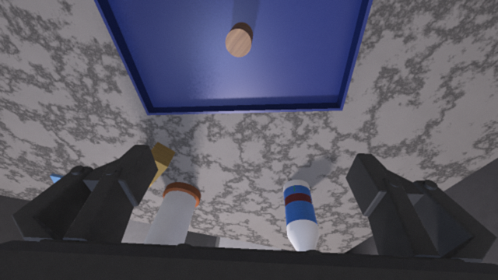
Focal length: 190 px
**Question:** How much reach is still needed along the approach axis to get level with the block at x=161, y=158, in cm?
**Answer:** 18.5 centimetres

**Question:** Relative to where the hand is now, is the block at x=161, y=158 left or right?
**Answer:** left

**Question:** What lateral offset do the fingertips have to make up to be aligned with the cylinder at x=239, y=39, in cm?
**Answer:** left by 1.8 centimetres

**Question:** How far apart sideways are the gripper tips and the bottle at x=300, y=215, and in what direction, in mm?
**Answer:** right by 91 millimetres

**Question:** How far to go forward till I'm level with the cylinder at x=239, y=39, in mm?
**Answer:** 161 millimetres

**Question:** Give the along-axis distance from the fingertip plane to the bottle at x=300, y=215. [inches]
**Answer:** 5.0 inches

